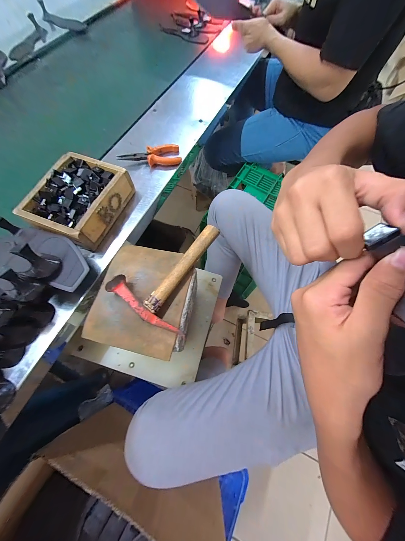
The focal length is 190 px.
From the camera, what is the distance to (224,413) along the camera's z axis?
325 mm

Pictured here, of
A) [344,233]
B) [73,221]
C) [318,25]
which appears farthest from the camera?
[318,25]

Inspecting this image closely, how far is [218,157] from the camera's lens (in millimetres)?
775

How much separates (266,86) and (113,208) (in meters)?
0.909

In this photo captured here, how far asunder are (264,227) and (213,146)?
51.3 centimetres

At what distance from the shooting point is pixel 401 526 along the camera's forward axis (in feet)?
0.564

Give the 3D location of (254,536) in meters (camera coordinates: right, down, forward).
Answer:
(0.224, 1.142, 0.811)

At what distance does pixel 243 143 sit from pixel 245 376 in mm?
775

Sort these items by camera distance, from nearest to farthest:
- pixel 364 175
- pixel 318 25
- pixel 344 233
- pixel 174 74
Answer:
pixel 344 233 < pixel 364 175 < pixel 318 25 < pixel 174 74

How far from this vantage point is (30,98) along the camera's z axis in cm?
66.2

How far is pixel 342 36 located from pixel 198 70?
0.422 m

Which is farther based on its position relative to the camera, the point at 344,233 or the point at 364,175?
the point at 364,175

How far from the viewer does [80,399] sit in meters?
0.720

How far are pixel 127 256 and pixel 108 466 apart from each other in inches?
18.58

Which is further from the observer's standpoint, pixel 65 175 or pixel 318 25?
pixel 318 25

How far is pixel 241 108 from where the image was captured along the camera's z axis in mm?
862

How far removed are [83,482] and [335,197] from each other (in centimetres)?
61.0

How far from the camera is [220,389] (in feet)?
1.183

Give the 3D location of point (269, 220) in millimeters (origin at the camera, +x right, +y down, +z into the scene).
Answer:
(160, -121, 454)

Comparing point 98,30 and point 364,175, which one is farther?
point 98,30

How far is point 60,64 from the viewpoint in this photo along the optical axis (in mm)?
705

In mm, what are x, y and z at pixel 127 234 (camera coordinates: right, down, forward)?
(-170, -82, 427)

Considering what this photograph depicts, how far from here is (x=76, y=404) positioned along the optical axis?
696 mm
